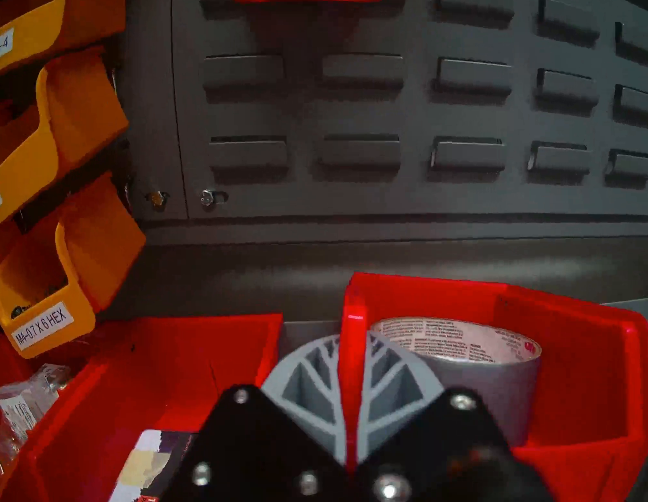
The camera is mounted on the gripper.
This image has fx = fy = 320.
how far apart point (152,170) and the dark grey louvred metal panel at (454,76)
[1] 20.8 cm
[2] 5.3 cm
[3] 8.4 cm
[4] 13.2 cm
1
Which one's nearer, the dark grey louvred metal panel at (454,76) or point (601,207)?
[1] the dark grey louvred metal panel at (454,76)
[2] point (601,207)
1
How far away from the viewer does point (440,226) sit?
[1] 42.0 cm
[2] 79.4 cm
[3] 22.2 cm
3
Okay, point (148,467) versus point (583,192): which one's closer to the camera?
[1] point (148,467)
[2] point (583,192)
1
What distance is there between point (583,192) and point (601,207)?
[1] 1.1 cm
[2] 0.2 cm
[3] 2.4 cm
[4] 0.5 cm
3
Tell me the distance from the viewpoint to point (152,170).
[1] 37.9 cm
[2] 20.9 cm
2
